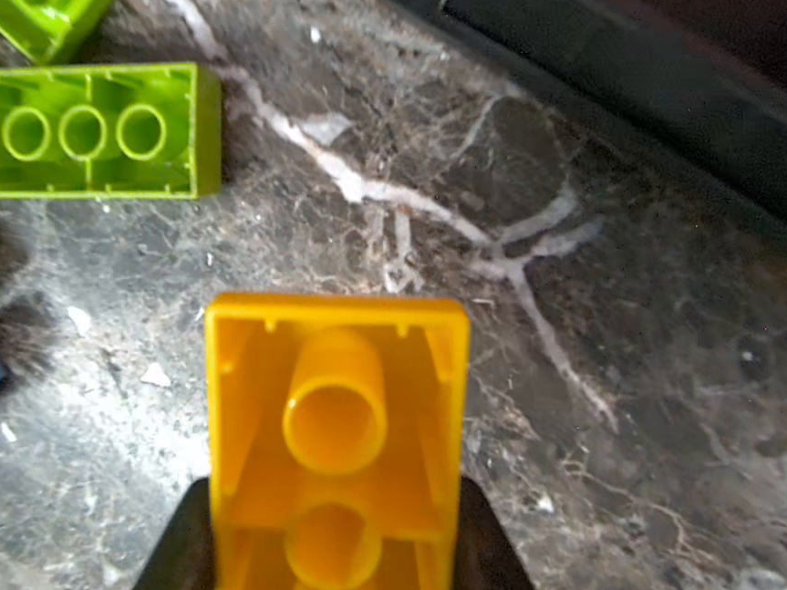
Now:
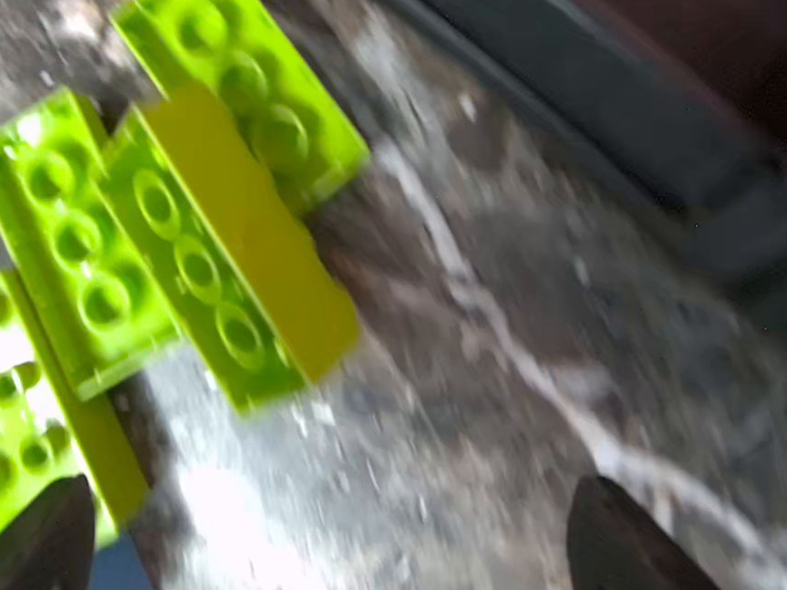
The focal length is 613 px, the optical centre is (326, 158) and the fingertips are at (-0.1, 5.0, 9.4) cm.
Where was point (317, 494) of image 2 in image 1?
[123, 263]
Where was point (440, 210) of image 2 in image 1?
[195, 6]
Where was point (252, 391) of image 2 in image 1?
[52, 180]
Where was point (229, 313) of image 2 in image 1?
[22, 112]
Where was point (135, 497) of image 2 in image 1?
out of view
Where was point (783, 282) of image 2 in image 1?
out of view
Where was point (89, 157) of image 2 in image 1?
out of view
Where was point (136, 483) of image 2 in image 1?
out of view
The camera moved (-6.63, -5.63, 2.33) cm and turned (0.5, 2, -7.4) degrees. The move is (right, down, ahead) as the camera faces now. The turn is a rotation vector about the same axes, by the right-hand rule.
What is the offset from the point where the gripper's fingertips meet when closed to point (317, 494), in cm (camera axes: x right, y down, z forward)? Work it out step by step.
Match in image 1: (123, 263)
Lens distortion: small
Without the rotation = (123, 263) rotated by (-0.5, -2, 7.4) degrees = (86, 241)
Disparity in y = 241 - 494 = -253 px
Pixels from centre = 241 - 158 = 83 px
Depth = (focal length · move down - pixels from centre · move ahead) / disparity = (613 · (-5.63) - 83 · 2.33) / (-253) = (-3451.19 - 193.39) / (-253) = -3644.58 / (-253) = 14.4 cm
Right of the camera ≈ -0.2 cm
Down from the camera ≈ 7.4 cm
Offset = (right, down, depth) - fingertips = (-0.2, 7.4, 14.4) - (-0.1, 5.0, 9.4) = (-0.1, 2.4, 5.0) cm
Between the fingers? no
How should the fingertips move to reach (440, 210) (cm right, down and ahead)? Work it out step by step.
Match in image 1: (195, 6)
Lens distortion: small
Without the rotation = (195, 6) rotated by (-0.5, -2, 7.4) degrees = (193, -7)
Disparity in x = 193 - 440 = -247 px
Pixels from centre = 193 - 326 = -133 px
Depth = (focal length · move right - pixels from centre · move ahead) / disparity = (613 · (-6.63) - (-133) · 2.33) / (-247) = (-4064.19 - (-309.89)) / (-247) = -3754.3 / (-247) = 15.2 cm
Right of the camera = (x - centre x) · depth / focal length = (440 - 326) · 15.2 / 613 = 2.8 cm
Down from the camera = (y - centre y) · depth / focal length = (210 - 158) · 15.2 / 613 = 1.3 cm
Offset = (right, down, depth) - fingertips = (2.8, 1.3, 15.2) - (-0.1, 5.0, 9.4) = (2.9, -3.7, 5.8) cm
Between the fingers? no
